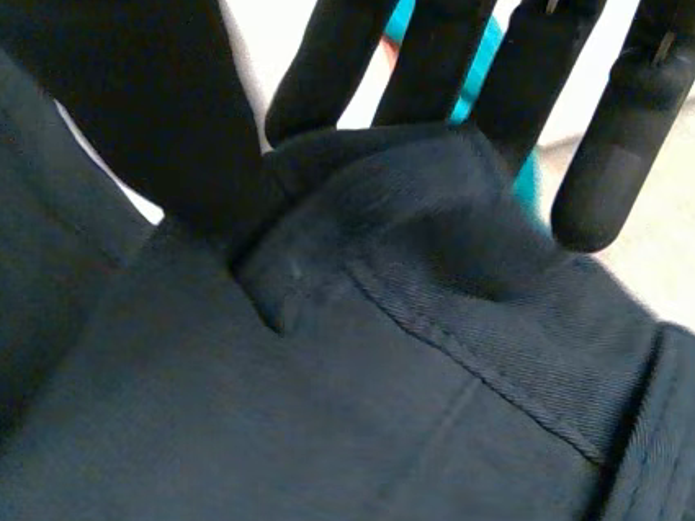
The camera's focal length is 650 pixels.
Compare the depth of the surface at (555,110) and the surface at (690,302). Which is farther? the surface at (555,110)
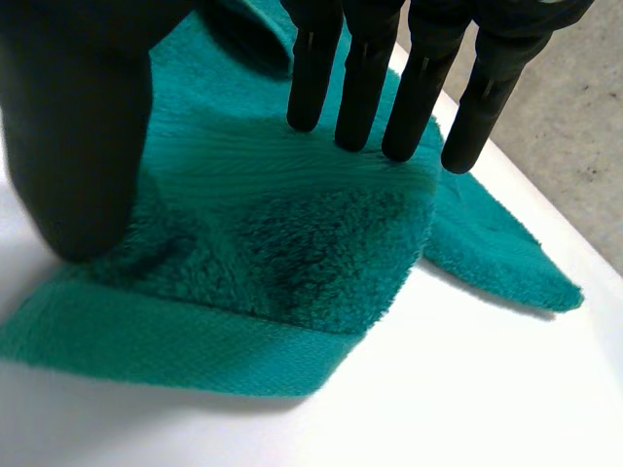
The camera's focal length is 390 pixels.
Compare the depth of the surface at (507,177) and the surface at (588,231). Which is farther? the surface at (588,231)
